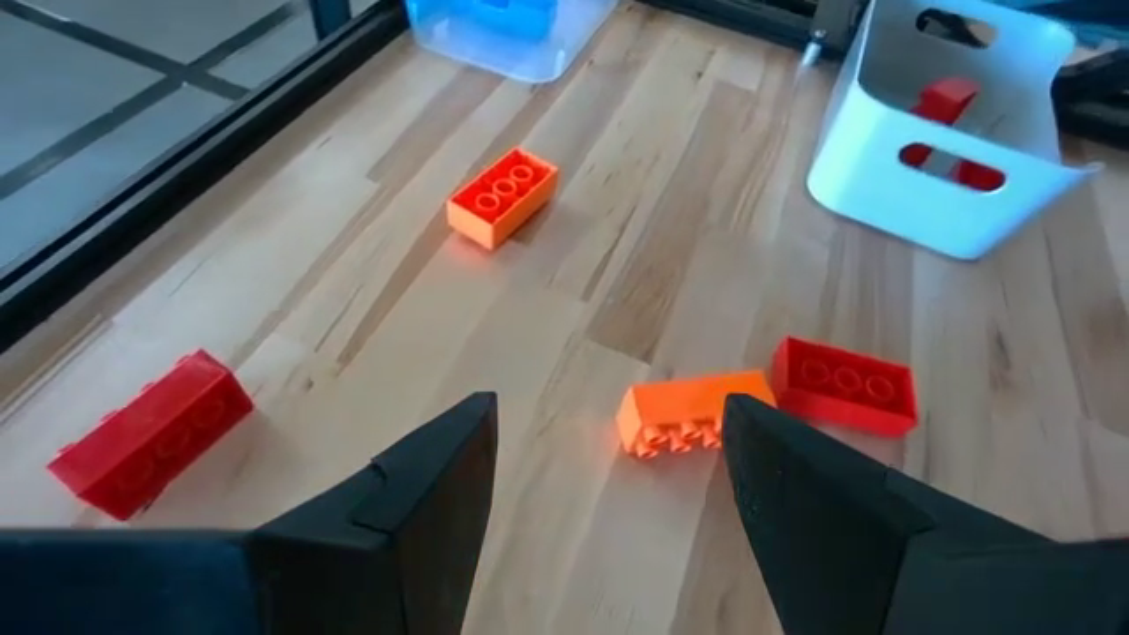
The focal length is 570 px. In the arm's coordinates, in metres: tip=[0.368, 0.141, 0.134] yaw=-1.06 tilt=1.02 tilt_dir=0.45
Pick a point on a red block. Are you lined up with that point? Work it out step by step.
Red block: pixel (154, 434)
Spot straight below the gripper: (562, 595)
Gap right in the picture ≈ -0.158 m
Gap up in the picture ≈ 0.046 m
Picture right, in the arm's axes = (cos(yaw), sin(yaw)) = (cos(-1.06), sin(-1.06)) = (0.489, -0.872)
Picture up, in the arm's axes = (-sin(yaw), cos(yaw)) = (0.872, 0.489)
Move = gap right * picture right + gap up * picture up = -0.158 * (0.489, -0.872) + 0.046 * (0.872, 0.489) = (-0.037, 0.160) m
Target = tip + move = (0.368, 0.141) + (-0.037, 0.160) = (0.331, 0.301) m
Distance to move = sqrt((-0.037)^2 + 0.160^2) = 0.164 m
Lined up (within 0.02 m)? 0.164 >= 0.02, so no
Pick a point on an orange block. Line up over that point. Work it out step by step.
Orange block: pixel (667, 417)
Spot straight below the gripper: (562, 595)
Gap right in the picture ≈ 0.043 m
Gap up in the picture ≈ 0.066 m
Picture right, in the arm's axes = (cos(yaw), sin(yaw)) = (cos(-1.06), sin(-1.06)) = (0.489, -0.872)
Picture up, in the arm's axes = (-sin(yaw), cos(yaw)) = (0.872, 0.489)
Move = gap right * picture right + gap up * picture up = 0.043 * (0.489, -0.872) + 0.066 * (0.872, 0.489) = (0.079, -0.005) m
Target = tip + move = (0.368, 0.141) + (0.079, -0.005) = (0.447, 0.136) m
Distance to move = sqrt(0.079^2 + (-0.005)^2) = 0.079 m
Already lined up (within 0.02 m)? 0.079 >= 0.02, so no
